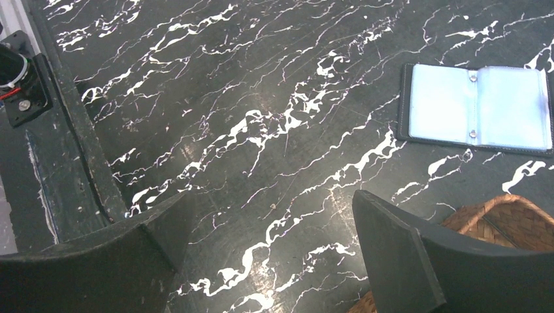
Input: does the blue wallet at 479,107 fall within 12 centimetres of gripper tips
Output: Nope
